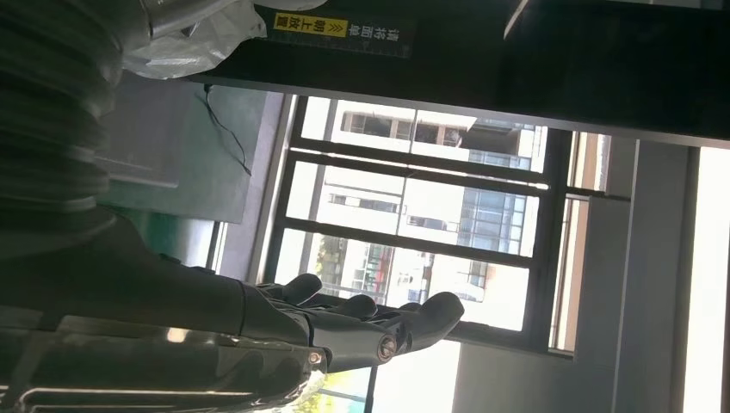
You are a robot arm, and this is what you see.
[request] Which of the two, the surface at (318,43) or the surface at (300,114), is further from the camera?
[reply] It would be the surface at (300,114).
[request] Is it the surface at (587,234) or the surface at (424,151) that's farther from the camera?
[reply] That's the surface at (424,151).
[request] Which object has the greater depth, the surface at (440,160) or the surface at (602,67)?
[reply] I think the surface at (440,160).
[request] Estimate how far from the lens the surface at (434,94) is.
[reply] 0.5 metres.
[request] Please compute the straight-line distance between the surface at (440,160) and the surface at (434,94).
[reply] roughly 2.4 metres
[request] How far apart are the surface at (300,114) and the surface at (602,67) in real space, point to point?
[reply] Around 2.9 metres, point to point.
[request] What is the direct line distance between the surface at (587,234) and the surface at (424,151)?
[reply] Roughly 1.3 metres in a straight line.
